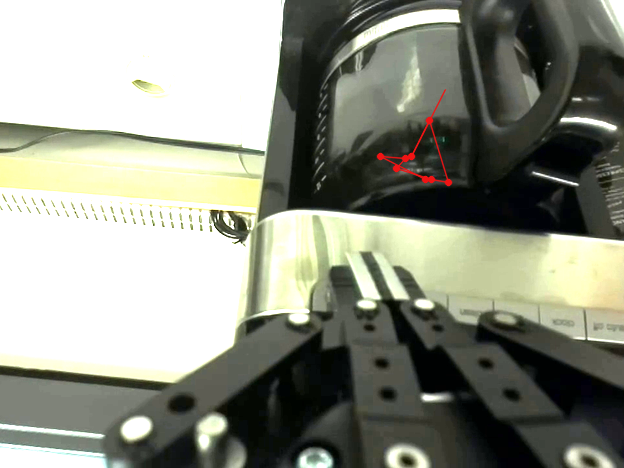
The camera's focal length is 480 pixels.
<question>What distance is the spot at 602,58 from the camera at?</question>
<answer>199mm</answer>
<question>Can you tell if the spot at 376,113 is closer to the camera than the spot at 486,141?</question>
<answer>nope</answer>
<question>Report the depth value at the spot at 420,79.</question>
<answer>277mm</answer>
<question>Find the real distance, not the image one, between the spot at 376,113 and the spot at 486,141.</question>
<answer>69mm</answer>
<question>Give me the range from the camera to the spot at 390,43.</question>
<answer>295mm</answer>
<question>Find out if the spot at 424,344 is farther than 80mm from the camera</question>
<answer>yep</answer>
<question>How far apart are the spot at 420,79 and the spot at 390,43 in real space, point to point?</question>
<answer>37mm</answer>
